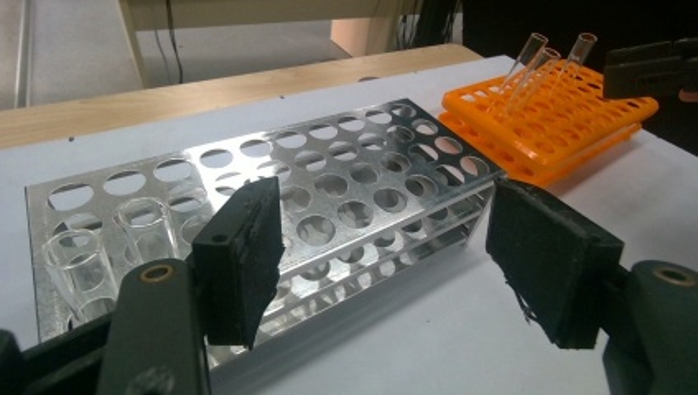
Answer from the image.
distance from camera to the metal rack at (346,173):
21 cm.
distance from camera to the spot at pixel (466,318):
23 cm.
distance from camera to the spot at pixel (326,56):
210 cm.
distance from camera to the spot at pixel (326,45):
222 cm.
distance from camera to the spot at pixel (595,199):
34 cm.
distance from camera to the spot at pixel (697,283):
6 cm.
